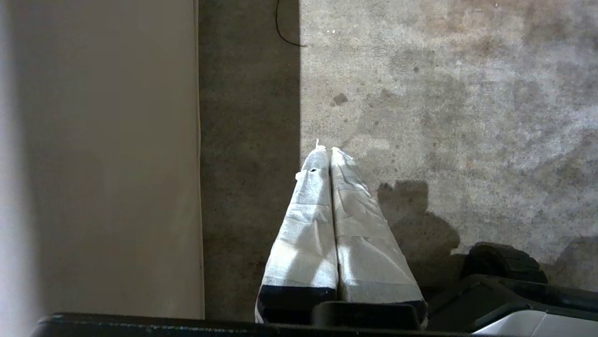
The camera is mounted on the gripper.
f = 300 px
Along the viewing direction, how far away is pixel (257, 260)?
Answer:
Around 55.5 cm.
what is distance of pixel (550, 192) to the camera
Answer:
Around 53.0 cm.
Estimate how far pixel (471, 71) lies from pixel (350, 108) in the physical scene.
Answer:
Around 21.5 cm.
Work out how far pixel (350, 108) is from the camera's viewpoint.
Answer:
Around 52.2 cm.
What depth does the camera see pixel (433, 289) at?
Answer:
Around 55.6 cm.
